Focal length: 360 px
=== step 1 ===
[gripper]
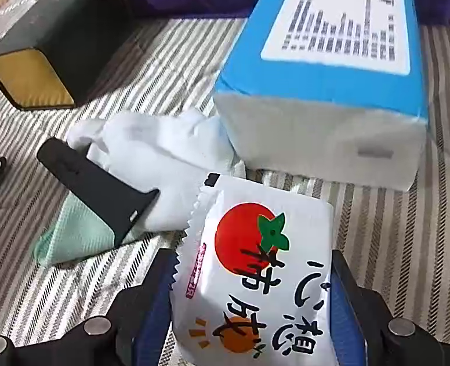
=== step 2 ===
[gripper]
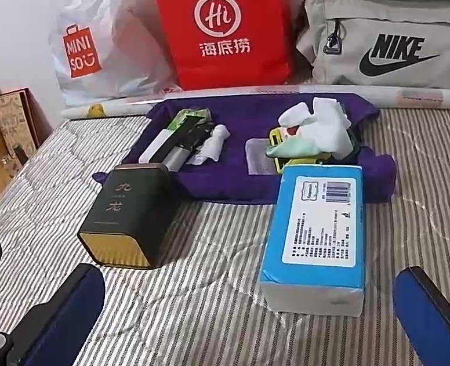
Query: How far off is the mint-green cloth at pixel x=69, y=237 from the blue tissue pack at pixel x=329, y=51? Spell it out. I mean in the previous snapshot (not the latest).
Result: Sixteen centimetres.
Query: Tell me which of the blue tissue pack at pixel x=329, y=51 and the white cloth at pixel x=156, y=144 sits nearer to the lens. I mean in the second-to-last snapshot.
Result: The blue tissue pack.
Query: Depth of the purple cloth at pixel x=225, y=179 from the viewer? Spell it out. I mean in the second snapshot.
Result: Forty-four centimetres.
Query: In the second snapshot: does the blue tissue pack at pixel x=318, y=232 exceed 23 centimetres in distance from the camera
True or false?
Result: True.
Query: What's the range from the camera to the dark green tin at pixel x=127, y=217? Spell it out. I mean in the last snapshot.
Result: Thirty-eight centimetres.
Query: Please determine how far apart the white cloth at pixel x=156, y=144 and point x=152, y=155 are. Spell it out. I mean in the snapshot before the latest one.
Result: One centimetre.
